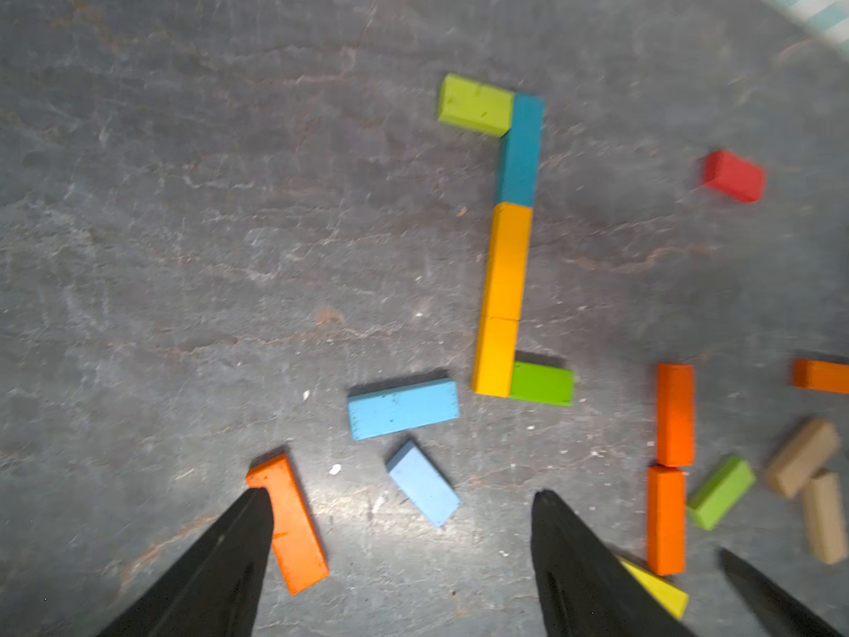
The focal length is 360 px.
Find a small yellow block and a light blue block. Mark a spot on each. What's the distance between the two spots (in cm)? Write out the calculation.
Small yellow block: pixel (512, 217), depth ≈ 29.9 cm
Light blue block: pixel (384, 412), depth ≈ 27.2 cm
Gap across the image ≈ 18.0 cm
Depth gap = 29.9 - 27.2 = 2.7 cm
Total distance = √(gap across the image² + depth gap²) = √(18.0² + 2.7²) = 18.2 cm
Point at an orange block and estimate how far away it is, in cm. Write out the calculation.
Pixel: (296, 542)
Edge pixels: (264, 463), (311, 585)
Span in the image = √((311 - 264)² + (585 - 463)²) = 131 px
Real span ≈ 9.0 cm
Depth = focal length · real span / span in the image = 360 · 9.0 / 131 = 24.7 cm
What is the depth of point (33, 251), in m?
0.23
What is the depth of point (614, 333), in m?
0.34
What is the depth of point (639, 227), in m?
0.34
